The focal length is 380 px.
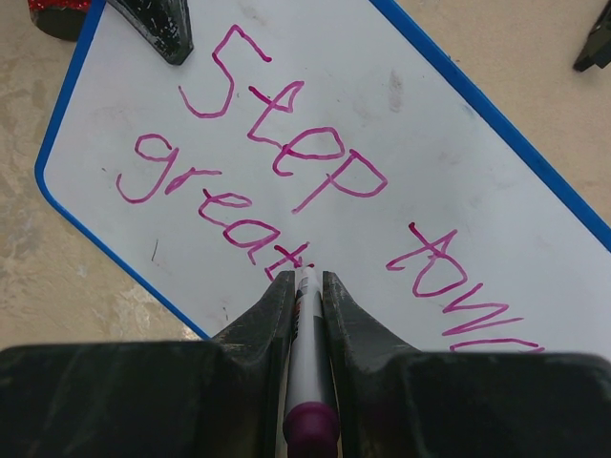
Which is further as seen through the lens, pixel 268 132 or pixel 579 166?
pixel 579 166

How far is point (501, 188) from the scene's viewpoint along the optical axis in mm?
156

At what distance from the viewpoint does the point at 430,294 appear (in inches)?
7.41

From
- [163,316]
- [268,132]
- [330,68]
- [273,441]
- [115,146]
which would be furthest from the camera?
[163,316]

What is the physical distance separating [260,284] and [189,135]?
9.1cm

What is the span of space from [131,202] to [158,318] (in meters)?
0.082

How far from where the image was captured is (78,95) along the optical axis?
0.197 metres

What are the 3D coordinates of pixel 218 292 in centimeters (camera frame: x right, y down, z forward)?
(-5.8, 3.5, 23.1)

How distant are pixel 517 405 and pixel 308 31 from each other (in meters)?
0.159

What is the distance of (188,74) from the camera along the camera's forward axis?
178mm

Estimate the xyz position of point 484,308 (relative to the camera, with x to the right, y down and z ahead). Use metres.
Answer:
(0.084, 0.036, 0.182)

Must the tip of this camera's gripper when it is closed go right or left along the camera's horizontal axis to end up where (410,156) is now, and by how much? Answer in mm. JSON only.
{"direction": "right", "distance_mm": 44}

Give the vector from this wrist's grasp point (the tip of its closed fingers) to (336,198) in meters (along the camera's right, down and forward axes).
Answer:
(0.013, -0.035, 0.033)

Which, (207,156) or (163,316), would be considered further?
(163,316)

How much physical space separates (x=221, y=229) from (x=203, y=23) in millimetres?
102

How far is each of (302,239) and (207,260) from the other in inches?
2.48

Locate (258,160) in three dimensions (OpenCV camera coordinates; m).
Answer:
(-0.027, -0.037, 0.187)

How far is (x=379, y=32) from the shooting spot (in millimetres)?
146

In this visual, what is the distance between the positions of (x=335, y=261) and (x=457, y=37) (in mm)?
203

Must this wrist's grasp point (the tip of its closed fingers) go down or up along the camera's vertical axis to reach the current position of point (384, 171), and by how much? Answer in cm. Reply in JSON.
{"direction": "up", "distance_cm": 4.7}

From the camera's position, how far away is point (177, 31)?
161mm

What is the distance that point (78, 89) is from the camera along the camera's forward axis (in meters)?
0.195

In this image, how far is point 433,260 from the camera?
0.180 m

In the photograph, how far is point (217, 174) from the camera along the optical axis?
196 mm

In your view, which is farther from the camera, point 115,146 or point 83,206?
point 83,206

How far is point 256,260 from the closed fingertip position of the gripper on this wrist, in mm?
70

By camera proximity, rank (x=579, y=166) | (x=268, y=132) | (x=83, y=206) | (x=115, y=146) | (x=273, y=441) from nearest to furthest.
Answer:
(x=273, y=441) < (x=268, y=132) < (x=115, y=146) < (x=83, y=206) < (x=579, y=166)
